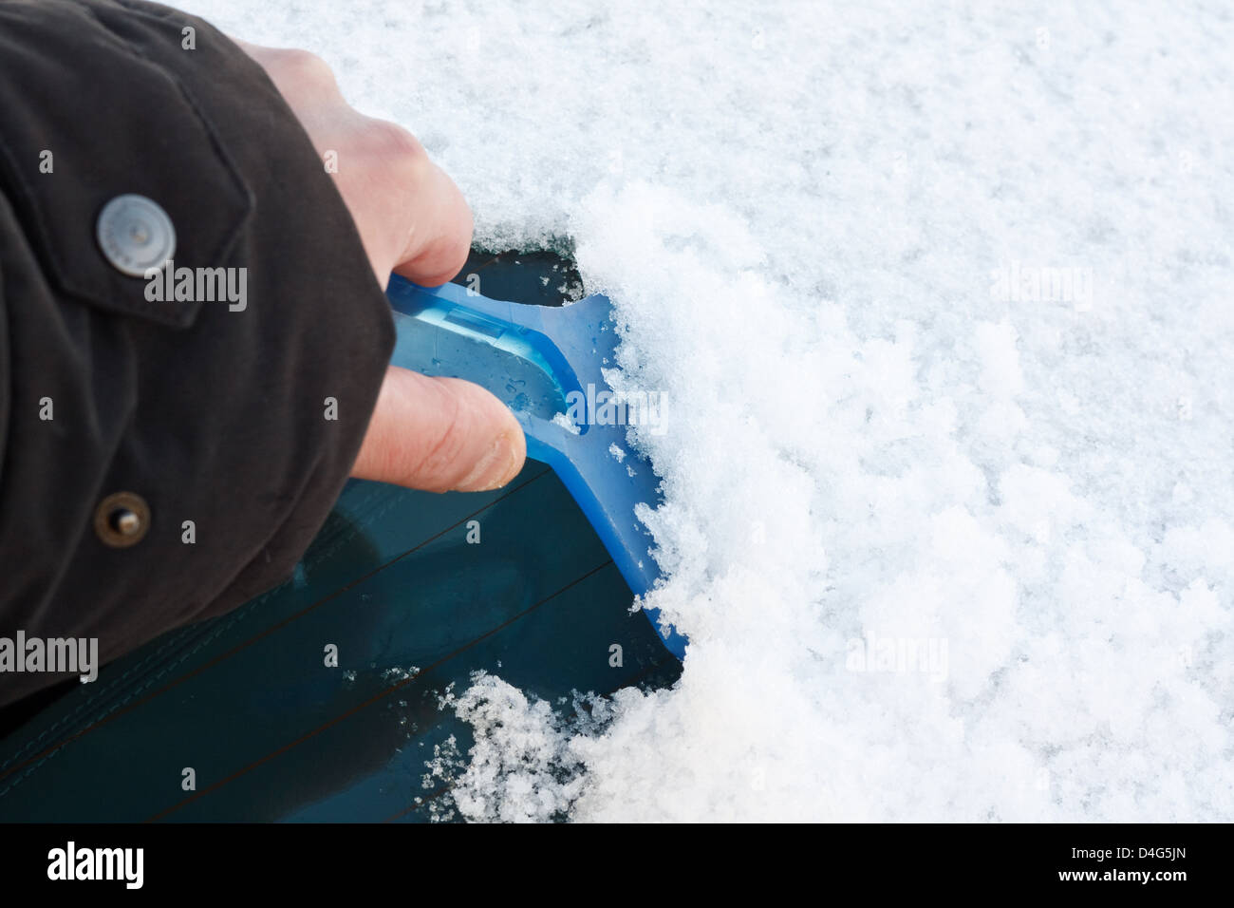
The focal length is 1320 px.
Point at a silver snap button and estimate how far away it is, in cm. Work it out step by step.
Location: (135, 235)
Edges: (112, 199), (157, 267)
Apparent span = sqrt((157 - 112)^2 + (267 - 199)^2) = 82 px
Real span: about 1.4 cm
Depth = focal length * real span / apparent span = 1320 * 1.4 / 82 = 22.5 cm
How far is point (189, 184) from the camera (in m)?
0.23
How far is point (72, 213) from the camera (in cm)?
21.6
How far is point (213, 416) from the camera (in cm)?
22.9
